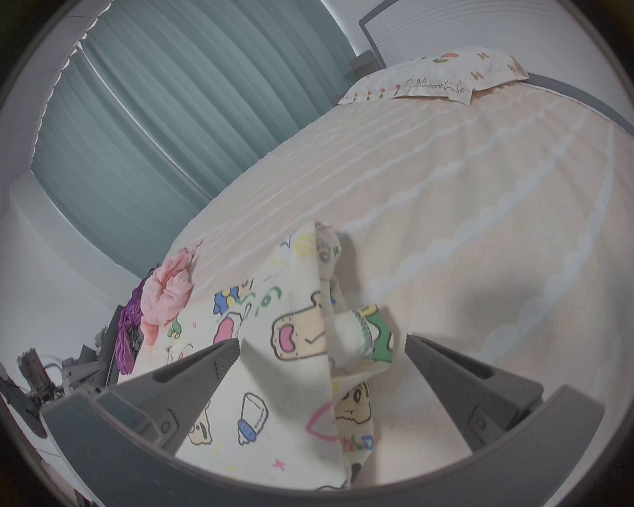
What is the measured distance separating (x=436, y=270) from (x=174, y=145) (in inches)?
67.87

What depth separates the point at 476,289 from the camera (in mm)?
87

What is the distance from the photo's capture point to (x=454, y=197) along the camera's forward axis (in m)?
0.132

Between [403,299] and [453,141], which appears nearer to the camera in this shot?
[403,299]

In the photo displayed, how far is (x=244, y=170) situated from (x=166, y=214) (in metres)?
0.875

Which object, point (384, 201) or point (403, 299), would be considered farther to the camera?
point (384, 201)

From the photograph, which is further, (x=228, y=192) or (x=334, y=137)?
(x=228, y=192)

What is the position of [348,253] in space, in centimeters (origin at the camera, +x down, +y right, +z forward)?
(0.0, 3.0, 16.3)

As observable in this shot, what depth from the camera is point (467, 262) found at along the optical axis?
0.325ft

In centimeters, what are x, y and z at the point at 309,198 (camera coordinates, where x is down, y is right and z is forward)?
(-8.8, -1.1, 27.3)

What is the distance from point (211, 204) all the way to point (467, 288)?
1.243m

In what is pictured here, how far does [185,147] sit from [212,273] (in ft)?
4.584

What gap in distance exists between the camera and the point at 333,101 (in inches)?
44.28

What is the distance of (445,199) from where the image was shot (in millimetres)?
137

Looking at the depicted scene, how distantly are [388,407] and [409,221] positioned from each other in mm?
143

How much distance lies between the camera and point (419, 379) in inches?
3.07

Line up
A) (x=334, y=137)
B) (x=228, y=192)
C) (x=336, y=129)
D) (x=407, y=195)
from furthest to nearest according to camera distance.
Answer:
(x=228, y=192) → (x=336, y=129) → (x=334, y=137) → (x=407, y=195)

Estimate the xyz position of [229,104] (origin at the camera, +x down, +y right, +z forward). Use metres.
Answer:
(-1.073, -0.631, 0.942)

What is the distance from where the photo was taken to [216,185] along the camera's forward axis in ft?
4.281

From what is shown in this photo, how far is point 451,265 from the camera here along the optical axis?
105mm

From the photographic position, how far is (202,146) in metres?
1.076

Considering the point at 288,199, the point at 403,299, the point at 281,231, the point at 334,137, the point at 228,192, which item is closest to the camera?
the point at 403,299

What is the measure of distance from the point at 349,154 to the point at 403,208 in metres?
0.207
